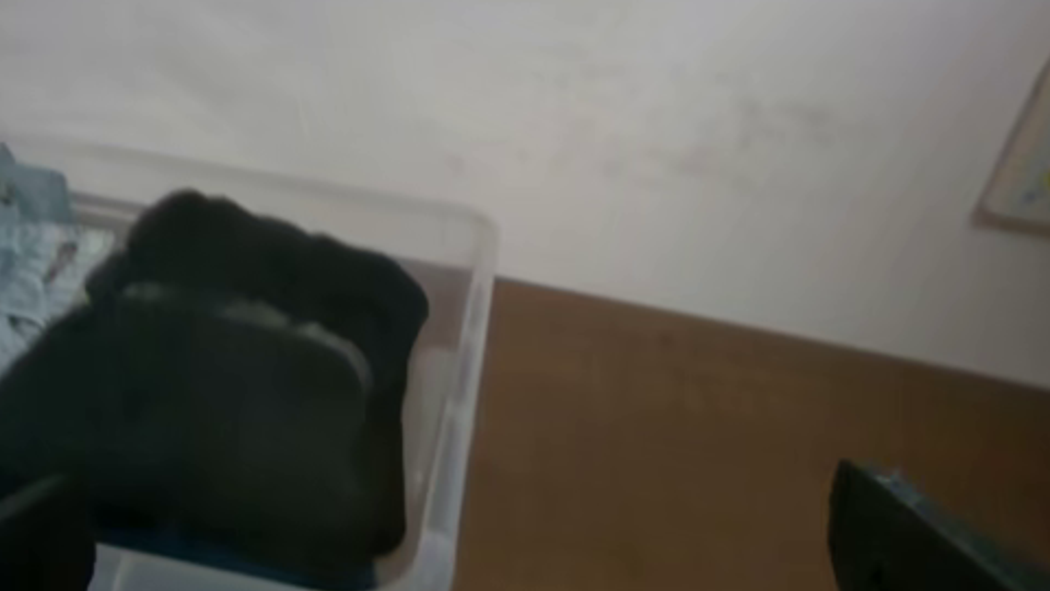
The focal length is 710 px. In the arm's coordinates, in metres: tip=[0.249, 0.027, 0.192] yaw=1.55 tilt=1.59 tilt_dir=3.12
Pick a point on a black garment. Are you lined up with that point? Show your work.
Black garment: pixel (213, 423)
Going straight down, the gripper lands: below the picture
Gap right in the picture ≈ -0.055 m
Gap up in the picture ≈ 0.098 m
Picture right, in the arm's axes = (cos(yaw), sin(yaw)) = (cos(1.55), sin(1.55)) = (0.021, 1.000)
Picture up, in the arm's axes = (-sin(yaw), cos(yaw)) = (-1.000, 0.021)
Move = gap right × picture right + gap up × picture up = -0.055 × (0.021, 1.000) + 0.098 × (-1.000, 0.021) = (-0.099, -0.053) m
Target = tip + move = (0.249, 0.027) + (-0.099, -0.053) = (0.150, -0.026) m
Length of the move = √((-0.099)² + (-0.053)²) = 0.112 m
Lined up (within 0.02 m)? 0.112 ≥ 0.02, so no
